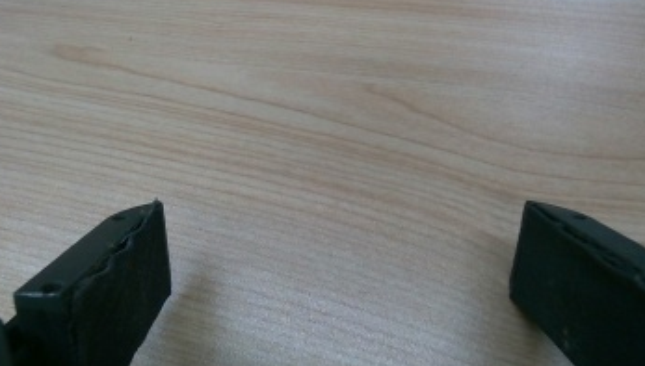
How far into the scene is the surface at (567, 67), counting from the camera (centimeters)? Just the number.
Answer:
14.0
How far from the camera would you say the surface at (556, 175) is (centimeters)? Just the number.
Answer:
12.0
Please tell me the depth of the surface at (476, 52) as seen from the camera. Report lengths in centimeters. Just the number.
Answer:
14.4
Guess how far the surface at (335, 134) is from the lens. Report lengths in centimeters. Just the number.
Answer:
12.8
